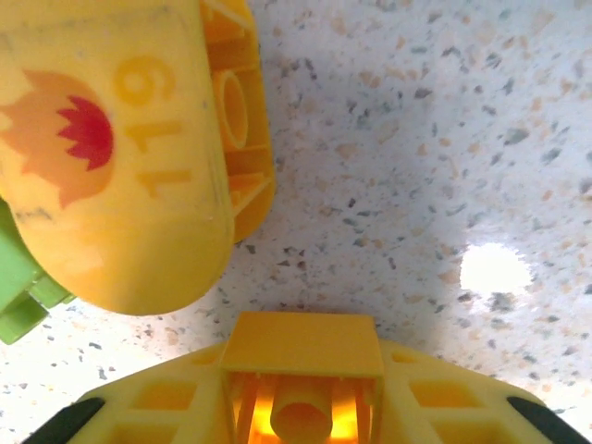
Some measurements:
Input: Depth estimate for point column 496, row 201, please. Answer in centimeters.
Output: 7.7 centimeters or so.
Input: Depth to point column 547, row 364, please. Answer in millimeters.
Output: I'd estimate 88 millimeters.
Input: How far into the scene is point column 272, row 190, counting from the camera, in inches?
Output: Looks like 3.2 inches.
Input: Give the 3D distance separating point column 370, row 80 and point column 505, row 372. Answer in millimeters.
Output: I'd say 78 millimeters.
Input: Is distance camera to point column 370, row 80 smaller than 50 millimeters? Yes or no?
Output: No
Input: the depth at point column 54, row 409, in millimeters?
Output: Estimated at 121 millimeters.
